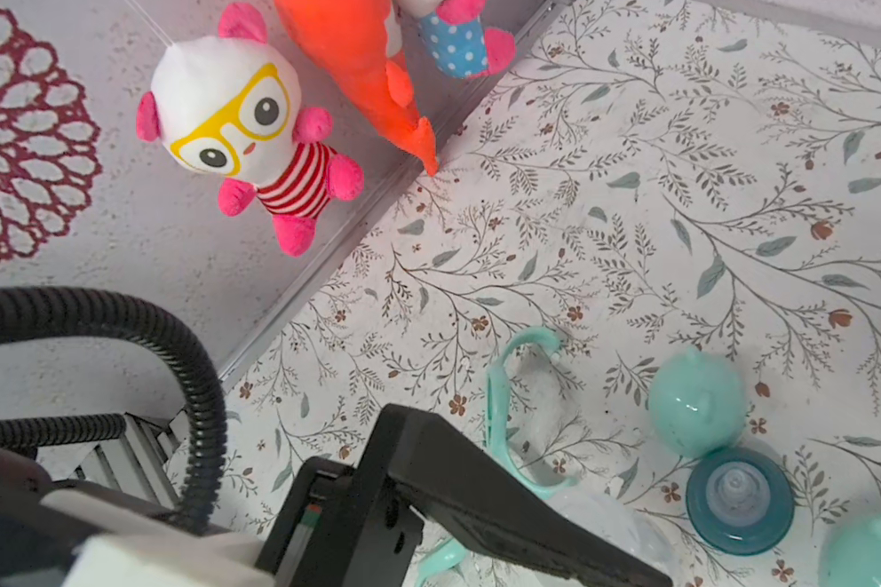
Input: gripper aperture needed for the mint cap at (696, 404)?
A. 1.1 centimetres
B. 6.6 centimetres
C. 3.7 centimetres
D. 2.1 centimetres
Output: B
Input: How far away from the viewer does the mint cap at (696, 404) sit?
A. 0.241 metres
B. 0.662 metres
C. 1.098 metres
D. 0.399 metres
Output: D
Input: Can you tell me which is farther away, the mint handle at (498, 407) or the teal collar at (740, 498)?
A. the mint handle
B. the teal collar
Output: A
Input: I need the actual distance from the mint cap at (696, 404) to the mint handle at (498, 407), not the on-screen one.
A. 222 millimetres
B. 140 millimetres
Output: B
